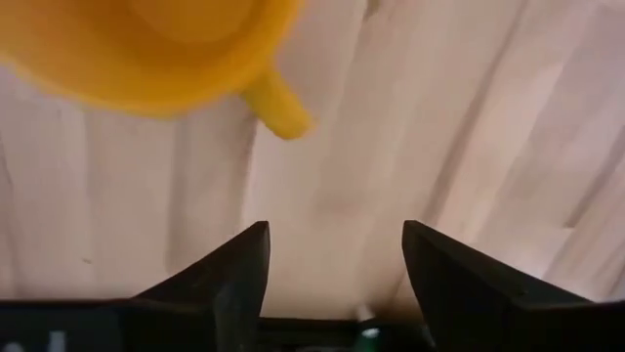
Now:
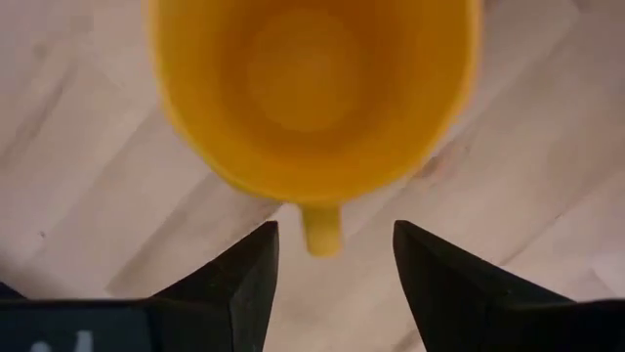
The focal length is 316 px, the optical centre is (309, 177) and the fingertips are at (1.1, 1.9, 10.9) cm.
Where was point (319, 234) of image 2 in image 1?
[275, 117]
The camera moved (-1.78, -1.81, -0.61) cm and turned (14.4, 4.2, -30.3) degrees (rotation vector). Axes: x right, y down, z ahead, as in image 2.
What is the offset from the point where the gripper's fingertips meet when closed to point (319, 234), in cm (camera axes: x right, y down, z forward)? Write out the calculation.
In image 1: (275, 117)
Lens distortion: small
Without the rotation = (275, 117) rotated by (-14.4, -4.2, 30.3) degrees = (267, 179)
Parallax in y = 179 - 234 = -55 px
Pixels from centre = 179 - 177 = 2 px
Depth = (focal length * move down - pixels from centre * move ahead) / parallax = (316 * (-1.81) - 2 * (-0.61)) / (-55) = (-571.96 - (-1.22)) / (-55) = -570.74 / (-55) = 10.4 cm
Right of the camera = (x - centre x) * depth / focal length = (319 - 309) * 10.4 / 316 = 0.3 cm
Down from the camera = (y - centre y) * depth / focal length = (234 - 177) * 10.4 / 316 = 1.9 cm
From the fingertips = (right, down, depth) - fingertips = (0.3, 1.9, 10.4) - (1.1, 1.9, 10.9) = (-0.8, 0.0, -0.5) cm
If I closed now, would that point be between the fingertips? yes
